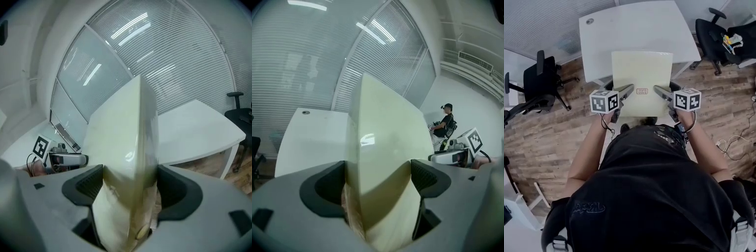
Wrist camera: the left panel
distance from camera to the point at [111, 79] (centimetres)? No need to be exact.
77 cm
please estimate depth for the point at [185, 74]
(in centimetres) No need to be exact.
50 cm
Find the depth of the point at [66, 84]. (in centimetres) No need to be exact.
100 cm
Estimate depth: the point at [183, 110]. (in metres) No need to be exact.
0.52 m
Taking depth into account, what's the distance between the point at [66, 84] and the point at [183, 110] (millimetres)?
1684 mm
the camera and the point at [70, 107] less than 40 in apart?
no
